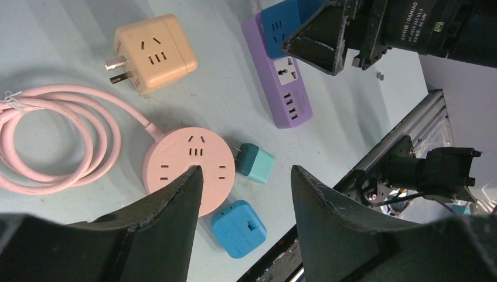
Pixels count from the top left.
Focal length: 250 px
Input: A person stands opposite the camera, facing it. Is 'reach right from the blue cube socket seen at (238, 229)' the right advice for getting the beige cube socket seen at (156, 58)?
Output: yes
Input: Starting from the centre of the picture, which direction leads away from the beige cube socket seen at (156, 58), right or left?
Output: right
